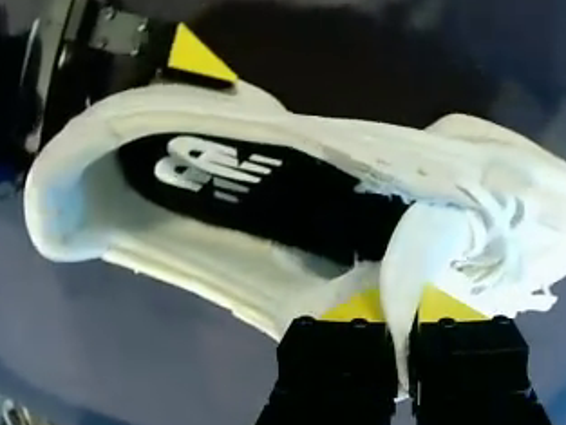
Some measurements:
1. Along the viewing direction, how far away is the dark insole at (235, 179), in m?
0.184 m
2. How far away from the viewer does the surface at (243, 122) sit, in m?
0.132 m
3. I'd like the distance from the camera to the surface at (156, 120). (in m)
0.129 m
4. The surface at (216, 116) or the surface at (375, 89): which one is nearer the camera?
the surface at (216, 116)
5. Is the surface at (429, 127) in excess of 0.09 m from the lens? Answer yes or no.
yes
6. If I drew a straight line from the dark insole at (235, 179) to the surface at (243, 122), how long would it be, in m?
0.055 m
